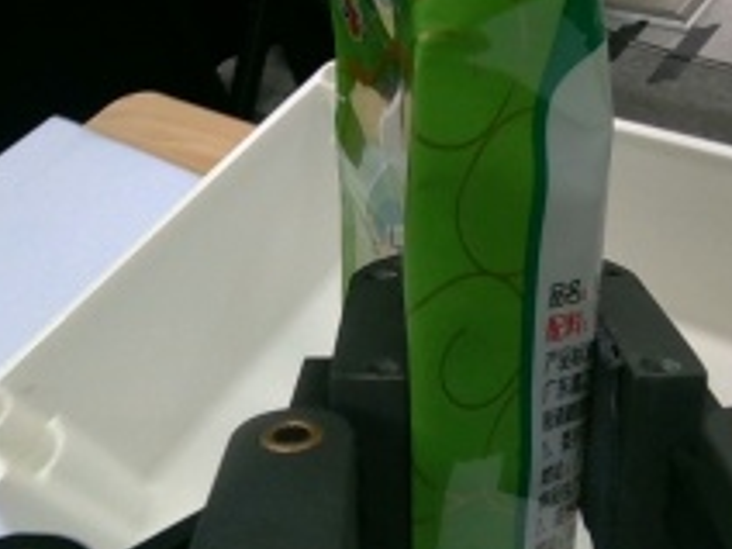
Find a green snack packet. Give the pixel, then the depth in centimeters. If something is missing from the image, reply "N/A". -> (492, 91), 7 cm
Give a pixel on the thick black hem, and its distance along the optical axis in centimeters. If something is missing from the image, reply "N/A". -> N/A
